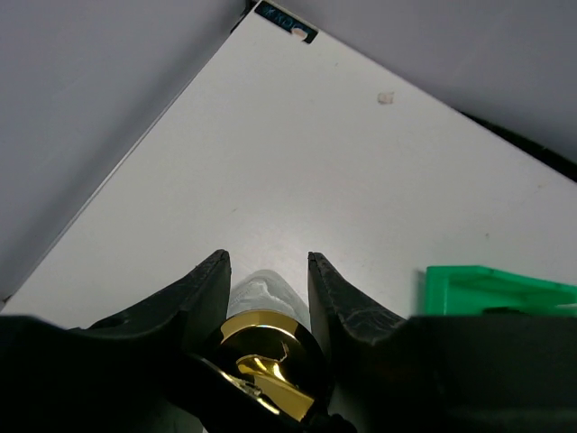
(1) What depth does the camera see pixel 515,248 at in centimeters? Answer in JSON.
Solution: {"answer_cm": 53.1}
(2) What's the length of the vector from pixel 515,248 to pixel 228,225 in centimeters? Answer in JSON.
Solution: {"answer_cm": 43.1}
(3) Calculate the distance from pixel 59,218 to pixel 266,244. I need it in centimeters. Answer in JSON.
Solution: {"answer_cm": 28.2}
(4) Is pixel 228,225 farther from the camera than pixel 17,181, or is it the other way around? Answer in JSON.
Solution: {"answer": "pixel 228,225"}
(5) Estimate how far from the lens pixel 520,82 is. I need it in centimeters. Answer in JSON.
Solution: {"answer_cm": 52.3}
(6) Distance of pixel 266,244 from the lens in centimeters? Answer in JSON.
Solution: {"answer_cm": 48.9}
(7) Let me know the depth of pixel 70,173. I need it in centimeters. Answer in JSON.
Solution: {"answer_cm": 46.1}
